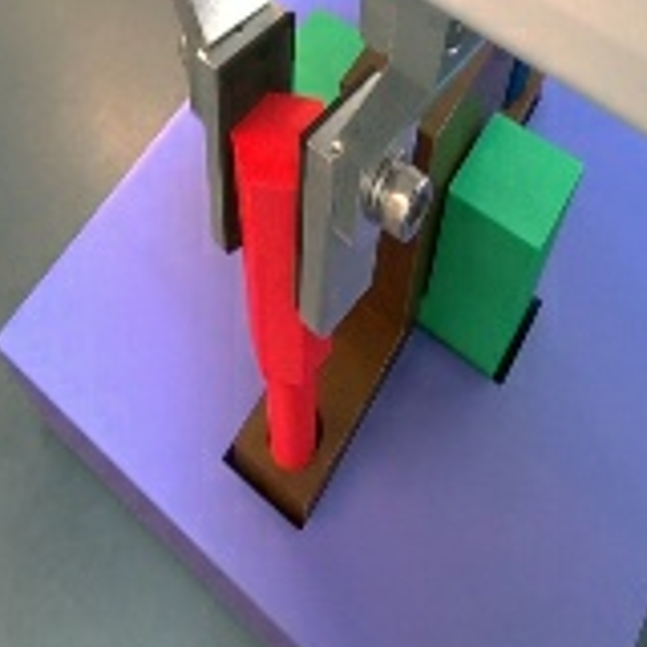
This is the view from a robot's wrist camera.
> I'm wondering how far the spot at (337, 418) is from the spot at (70, 46).
a: 27.7 cm
b: 19.3 cm
a
> Tell me how far into the scene the spot at (155, 640) sits, measured from the camera.
a: 5.6 cm
b: 24.1 cm
c: 14.8 cm
d: 9.1 cm
b
> Need depth of the spot at (519, 38) from the camera.
a: 7.3 cm
b: 3.9 cm
a
> Looking from the camera, how much further away is the spot at (70, 46) than the spot at (337, 418)?
a: 16.8 cm
b: 9.4 cm
a
